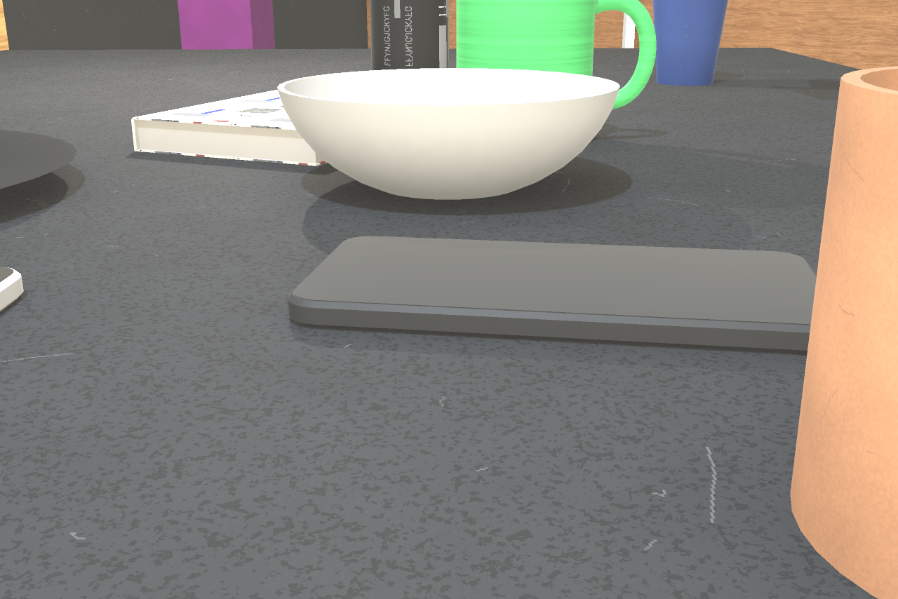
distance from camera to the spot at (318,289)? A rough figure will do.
287mm.
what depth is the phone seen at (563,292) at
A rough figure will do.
283mm.
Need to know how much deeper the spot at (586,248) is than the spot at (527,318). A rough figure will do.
61mm.
